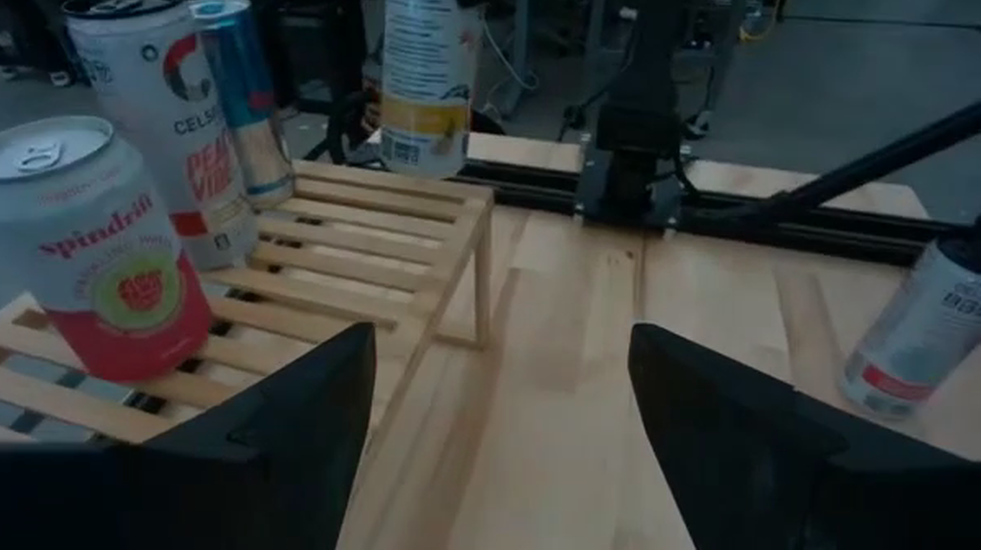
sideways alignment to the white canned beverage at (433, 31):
Left by 0.026 meters.
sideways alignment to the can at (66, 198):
Left by 0.164 meters.
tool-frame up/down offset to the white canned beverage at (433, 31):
Up by 0.074 meters.
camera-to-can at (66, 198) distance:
0.204 meters.
